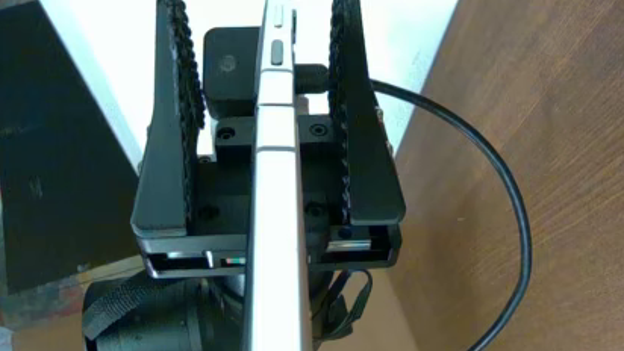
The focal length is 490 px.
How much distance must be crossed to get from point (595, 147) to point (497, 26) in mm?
151

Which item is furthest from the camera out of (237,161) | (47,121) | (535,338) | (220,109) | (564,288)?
(47,121)

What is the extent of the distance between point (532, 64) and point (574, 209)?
13.0 cm

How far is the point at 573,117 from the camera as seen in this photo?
0.41 metres

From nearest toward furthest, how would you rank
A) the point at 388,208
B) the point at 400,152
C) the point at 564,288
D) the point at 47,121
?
1. the point at 388,208
2. the point at 564,288
3. the point at 400,152
4. the point at 47,121

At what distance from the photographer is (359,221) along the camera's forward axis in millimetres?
168

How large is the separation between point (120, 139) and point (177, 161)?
43.8cm

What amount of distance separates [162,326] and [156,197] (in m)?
0.11

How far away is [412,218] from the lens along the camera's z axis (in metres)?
0.80

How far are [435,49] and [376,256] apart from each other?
458mm

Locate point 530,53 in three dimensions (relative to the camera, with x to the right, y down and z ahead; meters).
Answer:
(0.188, -0.104, 0.440)

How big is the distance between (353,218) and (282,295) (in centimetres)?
9.3

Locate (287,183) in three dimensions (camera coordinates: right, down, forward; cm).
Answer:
(-0.5, 0.2, 9.6)

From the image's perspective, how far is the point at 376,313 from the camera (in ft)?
3.15

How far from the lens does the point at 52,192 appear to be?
95.8cm

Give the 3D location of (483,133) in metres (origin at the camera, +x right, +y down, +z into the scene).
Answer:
(0.183, -0.044, 0.540)

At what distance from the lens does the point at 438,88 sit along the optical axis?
0.61m

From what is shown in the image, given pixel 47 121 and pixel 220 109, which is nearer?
pixel 220 109

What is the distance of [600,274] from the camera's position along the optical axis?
419mm

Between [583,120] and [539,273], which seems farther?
[539,273]

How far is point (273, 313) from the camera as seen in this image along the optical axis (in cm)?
7.4

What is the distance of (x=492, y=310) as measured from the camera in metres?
0.61
